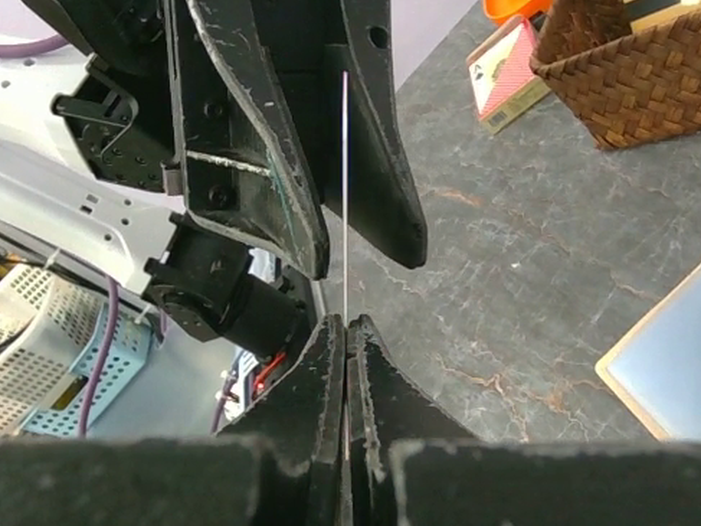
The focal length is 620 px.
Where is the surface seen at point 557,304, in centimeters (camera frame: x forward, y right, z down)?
(36.2, 12.1, 2.4)

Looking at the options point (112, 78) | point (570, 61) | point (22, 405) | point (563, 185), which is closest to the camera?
point (112, 78)

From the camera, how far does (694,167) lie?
33.8cm

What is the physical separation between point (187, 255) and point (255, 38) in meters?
0.34

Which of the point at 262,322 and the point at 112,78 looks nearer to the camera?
the point at 112,78

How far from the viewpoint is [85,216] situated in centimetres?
47.1

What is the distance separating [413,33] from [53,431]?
2.369ft

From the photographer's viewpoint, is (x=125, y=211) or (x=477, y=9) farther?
(x=477, y=9)

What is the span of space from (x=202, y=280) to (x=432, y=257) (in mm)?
184

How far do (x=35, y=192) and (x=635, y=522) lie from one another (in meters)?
0.50

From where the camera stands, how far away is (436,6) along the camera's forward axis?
0.74m

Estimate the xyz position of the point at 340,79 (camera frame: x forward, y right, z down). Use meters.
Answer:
(0.202, -0.003, -0.060)

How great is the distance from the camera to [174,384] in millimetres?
749

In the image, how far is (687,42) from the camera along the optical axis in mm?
298

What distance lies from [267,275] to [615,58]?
1.457ft

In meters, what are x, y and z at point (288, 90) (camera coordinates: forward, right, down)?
(0.207, -0.021, -0.058)

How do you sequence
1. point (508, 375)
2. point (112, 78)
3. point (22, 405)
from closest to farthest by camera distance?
point (112, 78) < point (508, 375) < point (22, 405)

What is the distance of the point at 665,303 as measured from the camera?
303 millimetres

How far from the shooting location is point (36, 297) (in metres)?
0.99

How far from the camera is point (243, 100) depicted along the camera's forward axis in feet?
0.58

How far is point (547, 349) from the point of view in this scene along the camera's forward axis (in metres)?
0.35

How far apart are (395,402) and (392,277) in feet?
1.39
